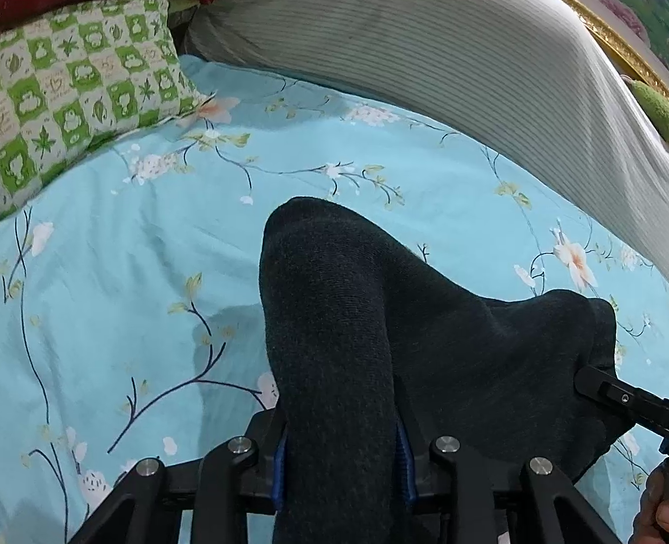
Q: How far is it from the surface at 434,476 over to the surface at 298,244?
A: around 88 mm
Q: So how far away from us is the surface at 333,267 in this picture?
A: around 110 mm
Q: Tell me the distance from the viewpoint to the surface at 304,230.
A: around 119 mm
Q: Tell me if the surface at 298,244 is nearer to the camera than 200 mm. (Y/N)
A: Y
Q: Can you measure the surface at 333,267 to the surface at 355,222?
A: around 30 mm
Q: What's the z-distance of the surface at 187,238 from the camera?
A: around 213 mm
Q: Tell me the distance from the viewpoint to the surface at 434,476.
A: around 64 mm
